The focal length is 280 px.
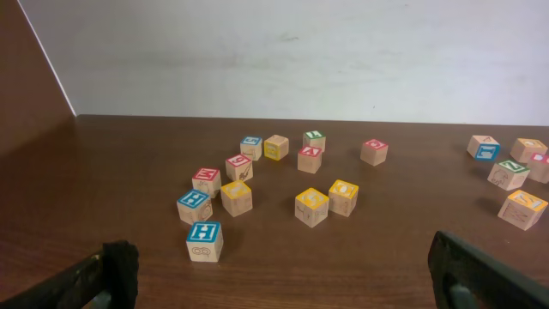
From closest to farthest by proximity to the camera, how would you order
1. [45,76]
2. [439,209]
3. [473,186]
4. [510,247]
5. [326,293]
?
[326,293], [510,247], [439,209], [473,186], [45,76]

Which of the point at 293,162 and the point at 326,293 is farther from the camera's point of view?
the point at 293,162

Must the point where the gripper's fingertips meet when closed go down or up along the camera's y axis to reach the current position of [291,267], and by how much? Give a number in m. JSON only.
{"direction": "down", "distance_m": 0.084}

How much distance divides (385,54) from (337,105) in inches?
5.38

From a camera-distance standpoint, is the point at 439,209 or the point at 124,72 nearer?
the point at 439,209

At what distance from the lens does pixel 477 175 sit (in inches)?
17.08

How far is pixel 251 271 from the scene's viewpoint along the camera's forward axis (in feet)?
0.943

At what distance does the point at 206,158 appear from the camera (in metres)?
0.489

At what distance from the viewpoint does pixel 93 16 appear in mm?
560

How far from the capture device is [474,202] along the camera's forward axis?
37.7 cm

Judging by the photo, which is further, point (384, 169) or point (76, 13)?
point (76, 13)

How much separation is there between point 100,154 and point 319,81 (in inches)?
17.67

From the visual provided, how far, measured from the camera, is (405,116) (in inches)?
23.98

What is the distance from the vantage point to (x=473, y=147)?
48.0cm

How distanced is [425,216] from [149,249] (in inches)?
13.34

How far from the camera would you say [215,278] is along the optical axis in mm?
281

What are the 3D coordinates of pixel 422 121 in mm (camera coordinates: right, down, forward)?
(324, -74, 610)

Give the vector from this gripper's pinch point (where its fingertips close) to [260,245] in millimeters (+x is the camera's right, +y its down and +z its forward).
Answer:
(-16, 70, 222)

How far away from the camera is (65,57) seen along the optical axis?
0.610m

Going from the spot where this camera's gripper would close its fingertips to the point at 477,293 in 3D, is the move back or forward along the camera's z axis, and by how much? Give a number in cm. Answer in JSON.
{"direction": "back", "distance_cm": 2.5}

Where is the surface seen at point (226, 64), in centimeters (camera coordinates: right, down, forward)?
(-10.4, -19.0, 58.7)

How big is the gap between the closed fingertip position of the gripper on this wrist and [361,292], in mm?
213

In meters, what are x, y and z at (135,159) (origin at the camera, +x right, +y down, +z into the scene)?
(-0.248, 0.008, 0.491)

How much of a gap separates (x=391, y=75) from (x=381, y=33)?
8.9 centimetres

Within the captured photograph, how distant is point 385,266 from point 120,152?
476 millimetres

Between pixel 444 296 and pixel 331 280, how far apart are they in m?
0.210

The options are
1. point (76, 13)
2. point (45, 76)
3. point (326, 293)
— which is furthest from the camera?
point (45, 76)
